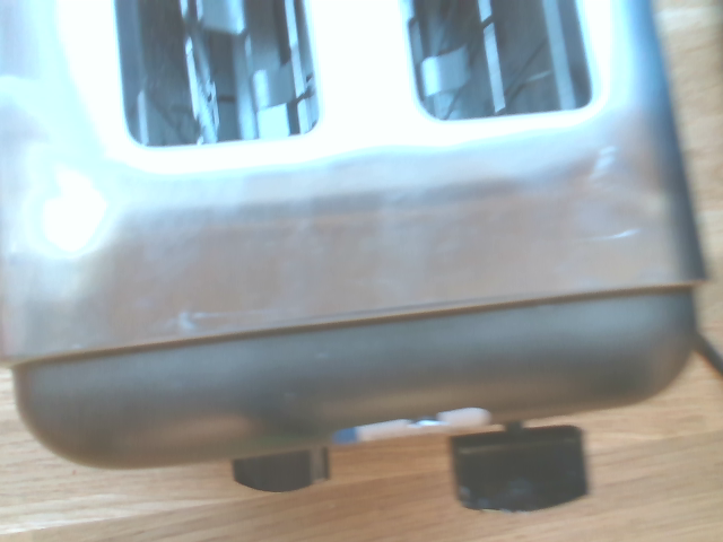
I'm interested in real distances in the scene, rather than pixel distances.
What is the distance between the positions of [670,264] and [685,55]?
241mm

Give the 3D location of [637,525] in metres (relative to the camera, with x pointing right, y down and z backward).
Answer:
(0.118, 0.113, -0.298)

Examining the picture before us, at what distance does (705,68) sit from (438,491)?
230 mm

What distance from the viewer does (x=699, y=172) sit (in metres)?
0.32

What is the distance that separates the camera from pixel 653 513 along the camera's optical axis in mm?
299

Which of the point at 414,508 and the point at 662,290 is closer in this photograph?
the point at 662,290

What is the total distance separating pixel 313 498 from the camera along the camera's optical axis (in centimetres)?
28.9

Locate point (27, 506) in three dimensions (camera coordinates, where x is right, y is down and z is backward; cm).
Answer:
(-13.6, 9.8, -28.0)

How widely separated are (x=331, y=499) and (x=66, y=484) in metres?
0.11

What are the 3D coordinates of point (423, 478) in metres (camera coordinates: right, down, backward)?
(0.026, 0.091, -0.293)

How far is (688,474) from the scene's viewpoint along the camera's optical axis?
30.2cm

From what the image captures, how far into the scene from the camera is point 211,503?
285 mm

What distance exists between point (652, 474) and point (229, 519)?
7.16 inches

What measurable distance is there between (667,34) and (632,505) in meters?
0.22

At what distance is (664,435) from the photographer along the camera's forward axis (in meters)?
0.30

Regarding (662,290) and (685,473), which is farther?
(685,473)

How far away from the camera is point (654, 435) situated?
303 mm

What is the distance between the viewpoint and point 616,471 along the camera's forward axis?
0.983 feet

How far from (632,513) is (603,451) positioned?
0.03m

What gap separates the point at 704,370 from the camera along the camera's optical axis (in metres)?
0.31
